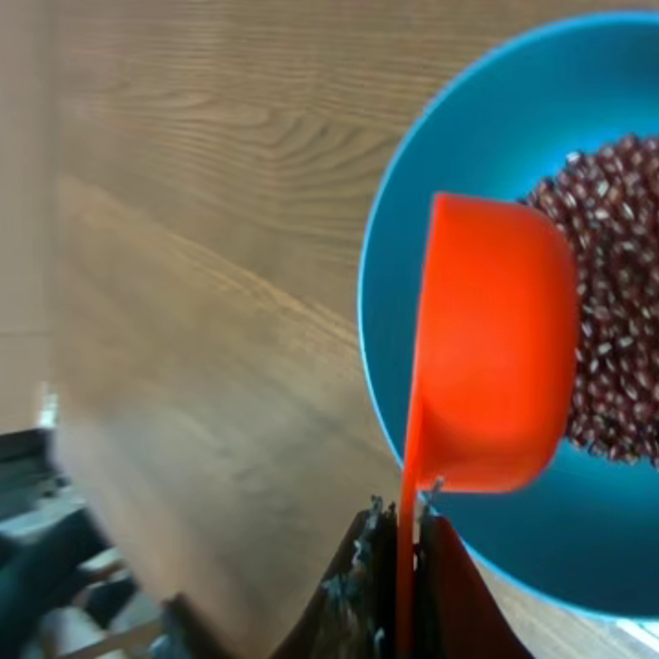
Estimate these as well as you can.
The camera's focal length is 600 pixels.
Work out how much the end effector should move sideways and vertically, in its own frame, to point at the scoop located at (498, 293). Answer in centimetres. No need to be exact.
right 1 cm; up 3 cm
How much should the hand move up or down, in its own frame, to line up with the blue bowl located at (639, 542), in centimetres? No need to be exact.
down 7 cm
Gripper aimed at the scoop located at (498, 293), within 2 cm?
no
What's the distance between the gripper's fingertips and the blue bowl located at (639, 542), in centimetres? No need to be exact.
12 cm
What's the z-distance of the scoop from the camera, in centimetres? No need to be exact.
10 cm
